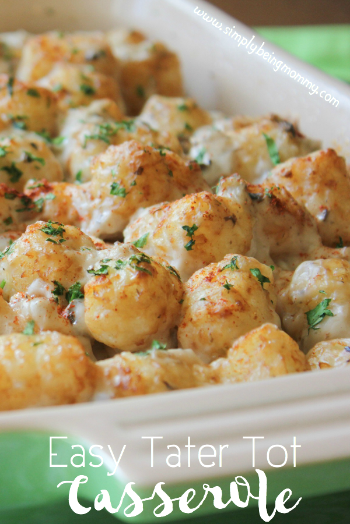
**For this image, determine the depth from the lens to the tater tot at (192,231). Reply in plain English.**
The tater tot at (192,231) appears at a camera distance of 8.2 inches.

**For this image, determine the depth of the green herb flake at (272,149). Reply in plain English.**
The green herb flake at (272,149) appears at a camera distance of 10.0 inches.

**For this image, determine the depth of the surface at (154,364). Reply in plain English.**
The surface at (154,364) appears at a camera distance of 7.3 inches.

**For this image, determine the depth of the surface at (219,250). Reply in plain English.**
The surface at (219,250) appears at a camera distance of 8.4 inches.

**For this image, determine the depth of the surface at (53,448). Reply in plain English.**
The surface at (53,448) appears at a camera distance of 6.7 inches.

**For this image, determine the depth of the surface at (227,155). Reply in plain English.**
The surface at (227,155) appears at a camera distance of 9.9 inches.

